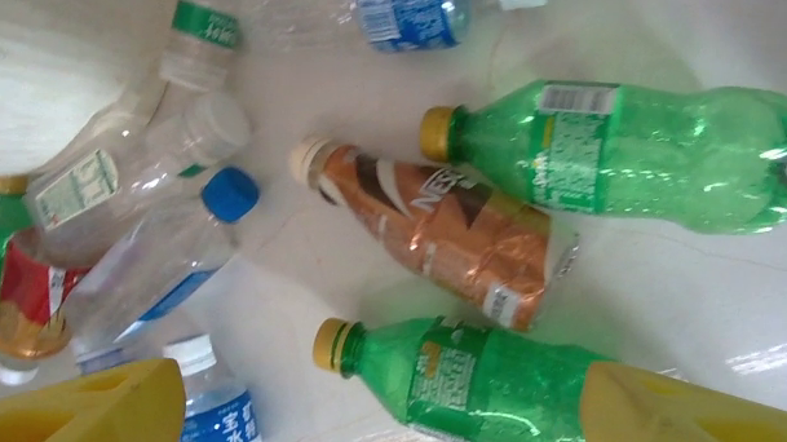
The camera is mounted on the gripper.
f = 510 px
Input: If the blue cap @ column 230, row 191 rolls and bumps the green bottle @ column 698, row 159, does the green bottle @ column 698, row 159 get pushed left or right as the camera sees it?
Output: right
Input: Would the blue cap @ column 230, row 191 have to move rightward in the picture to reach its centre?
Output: yes
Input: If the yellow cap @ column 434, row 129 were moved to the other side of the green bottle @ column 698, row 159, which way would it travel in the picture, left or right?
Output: right
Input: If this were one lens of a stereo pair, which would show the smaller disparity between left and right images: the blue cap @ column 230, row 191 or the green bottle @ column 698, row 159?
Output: the blue cap
